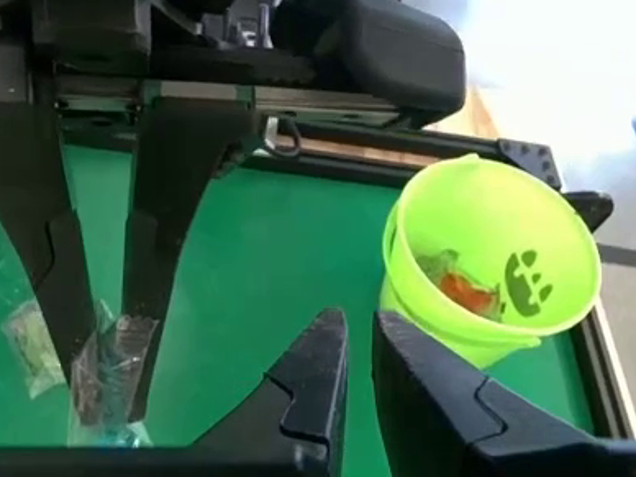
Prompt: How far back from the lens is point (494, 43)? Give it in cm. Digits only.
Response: 236.4

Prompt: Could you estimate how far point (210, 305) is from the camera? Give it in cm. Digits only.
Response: 42.8

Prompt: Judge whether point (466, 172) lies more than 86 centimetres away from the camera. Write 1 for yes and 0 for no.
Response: 0

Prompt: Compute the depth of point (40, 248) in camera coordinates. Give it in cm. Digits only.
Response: 11.8

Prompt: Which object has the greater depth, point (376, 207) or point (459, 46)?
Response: point (376, 207)

